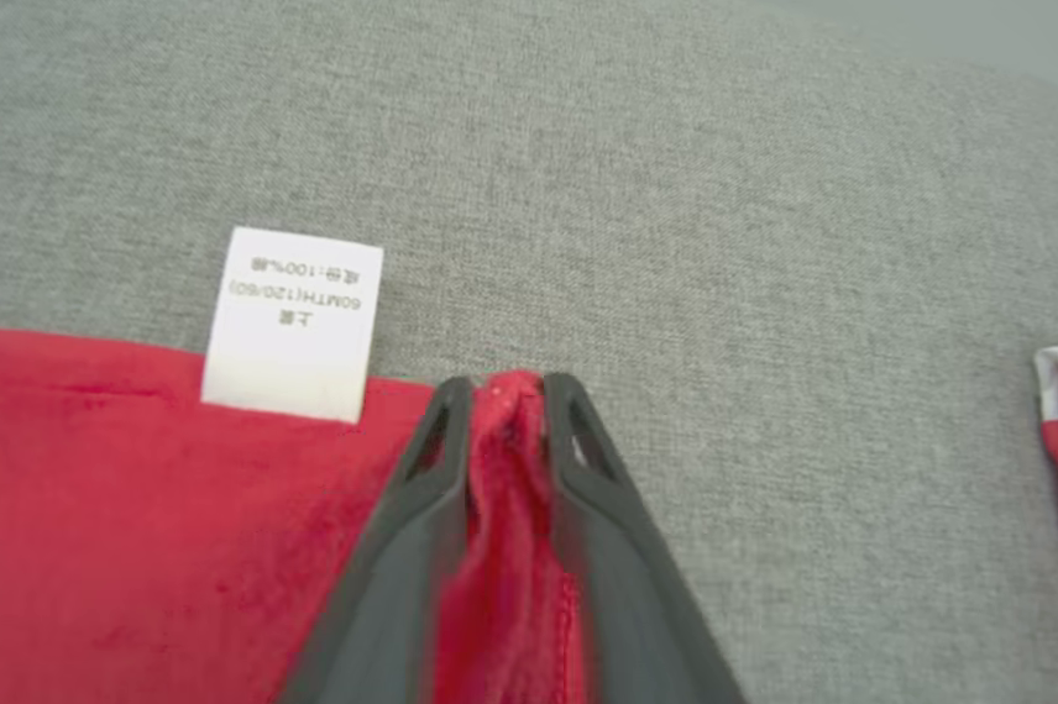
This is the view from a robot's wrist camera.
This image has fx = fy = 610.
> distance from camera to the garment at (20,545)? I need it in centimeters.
Roughly 9.1 centimeters.
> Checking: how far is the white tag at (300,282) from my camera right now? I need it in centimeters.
Roughly 10.2 centimeters.
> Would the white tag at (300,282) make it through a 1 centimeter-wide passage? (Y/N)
N.
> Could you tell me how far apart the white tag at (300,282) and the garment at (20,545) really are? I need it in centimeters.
Roughly 5.8 centimeters.
